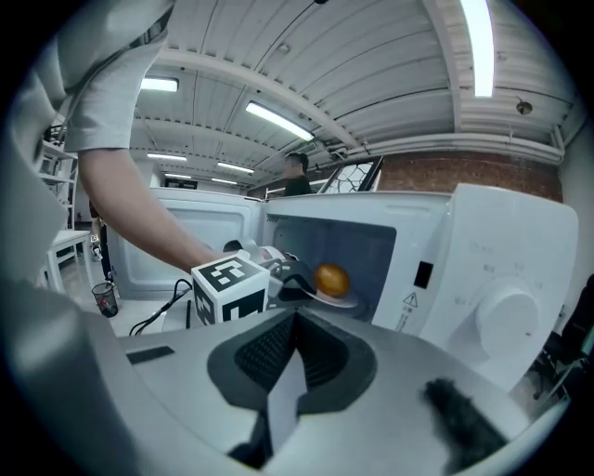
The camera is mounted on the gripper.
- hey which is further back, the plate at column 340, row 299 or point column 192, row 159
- Point column 192, row 159 lies farther out.
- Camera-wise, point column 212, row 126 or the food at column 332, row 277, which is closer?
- The nearer one is the food at column 332, row 277.
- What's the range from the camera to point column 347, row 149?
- Close to 2437 millimetres.
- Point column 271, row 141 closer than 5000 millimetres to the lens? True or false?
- true
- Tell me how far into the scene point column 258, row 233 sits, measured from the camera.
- I'd estimate 343 millimetres.
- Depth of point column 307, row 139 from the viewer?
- I'd say 2107 millimetres.
